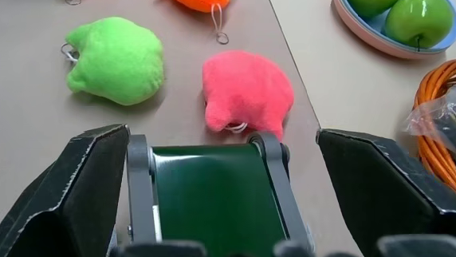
Looking at the pink plush, how wide is it? A rough figure will do. Reply in plain English.
Best guess: 9 centimetres.
how far away is the toy at <119, 65> from the camera in this shot
A rough figure will do. Reply in plain English.
27 centimetres from the camera.
Distance of the pink plush from the lens? A rough figure will do. Reply in plain English.
Maybe 28 centimetres.
